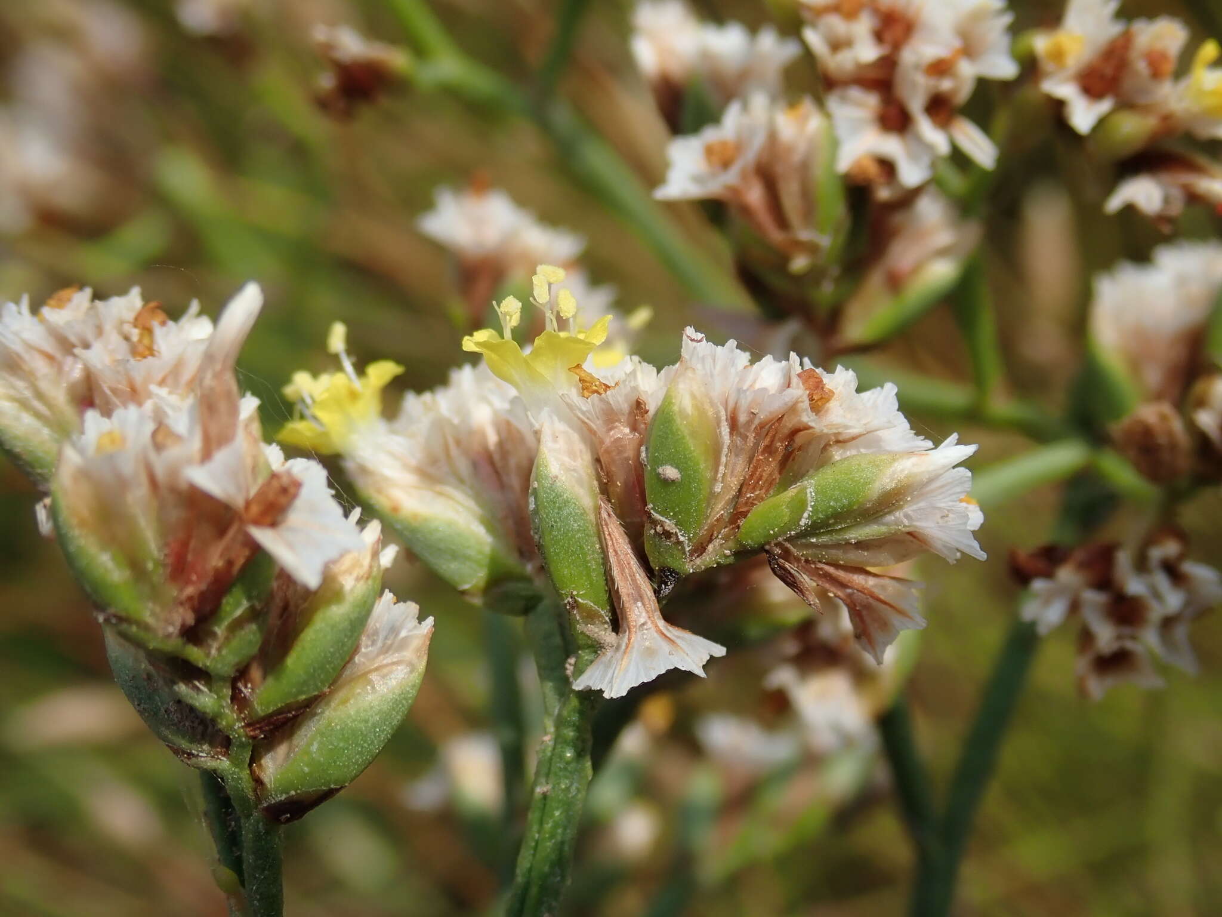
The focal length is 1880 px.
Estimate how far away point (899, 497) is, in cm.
4.0
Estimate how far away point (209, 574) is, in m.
0.04
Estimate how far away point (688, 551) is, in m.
0.04
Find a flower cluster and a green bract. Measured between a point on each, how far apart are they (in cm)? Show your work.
Flower cluster: pixel (653, 480), depth ≈ 4.0 cm
Green bract: pixel (679, 468), depth ≈ 4.0 cm
Offset across the image ≈ 0.1 cm
Depth offset = 4.0 - 4.0 = 0.0 cm
Distance = sqrt(offset across the image^2 + depth offset^2) = sqrt(0.1^2 + 0.0^2) = 0.1 cm
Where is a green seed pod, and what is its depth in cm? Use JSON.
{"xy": [346, 716], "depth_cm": 4.1}
